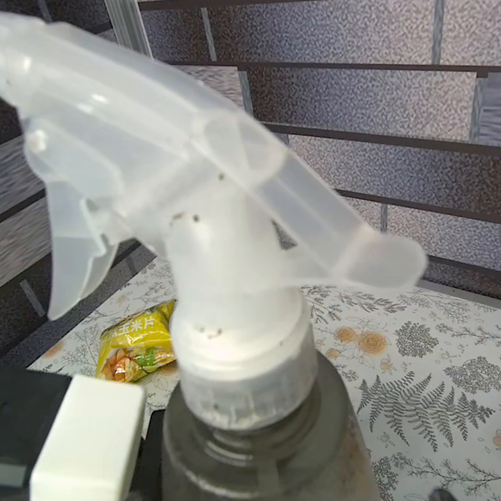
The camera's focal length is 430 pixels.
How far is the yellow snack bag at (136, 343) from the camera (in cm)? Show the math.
Actual span: about 8.7 cm
Opposite edges: (125, 318), (150, 372)
Span in pixels = sqrt((150 - 125)^2 + (372 - 318)^2) = 60 px
Depth = focal length * actual span / span in pixels = 430 * 8.7 / 60 = 62.3 cm
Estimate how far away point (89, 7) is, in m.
0.68
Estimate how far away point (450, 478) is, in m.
0.45
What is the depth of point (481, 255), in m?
0.64
